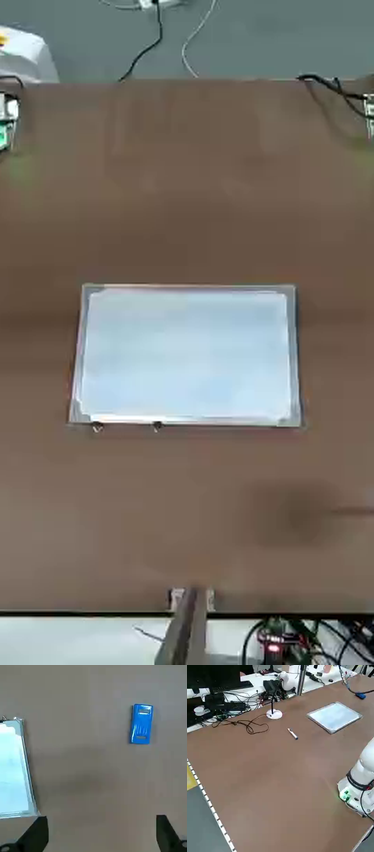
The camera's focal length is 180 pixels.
Question: Which one is more distant from the lens: pixel (x=19, y=806) or the eraser at pixel (x=141, y=723)?
Answer: pixel (x=19, y=806)

Question: By what amount is pixel (x=88, y=844) deeper than pixel (x=124, y=699)?
Answer: approx. 9.8 centimetres

Question: Distance of pixel (x=49, y=699) from the lens?
Answer: approx. 53.9 centimetres

Question: Pixel (x=77, y=713): less than 80 centimetres from camera? Answer yes or no.
Answer: yes

